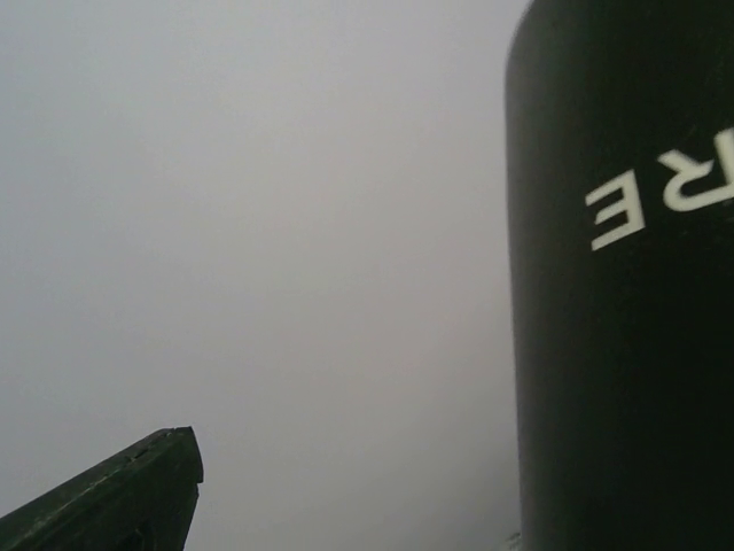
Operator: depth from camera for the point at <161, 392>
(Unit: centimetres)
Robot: 44.7 cm.
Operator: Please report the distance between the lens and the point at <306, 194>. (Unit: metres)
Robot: It's 0.428 m away.
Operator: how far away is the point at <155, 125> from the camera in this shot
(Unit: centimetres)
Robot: About 40.6 cm.
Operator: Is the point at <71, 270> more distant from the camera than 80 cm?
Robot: No.
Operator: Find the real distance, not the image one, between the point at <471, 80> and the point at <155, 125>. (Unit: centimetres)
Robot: Estimated: 26.4 cm.
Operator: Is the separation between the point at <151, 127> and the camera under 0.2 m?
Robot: No.
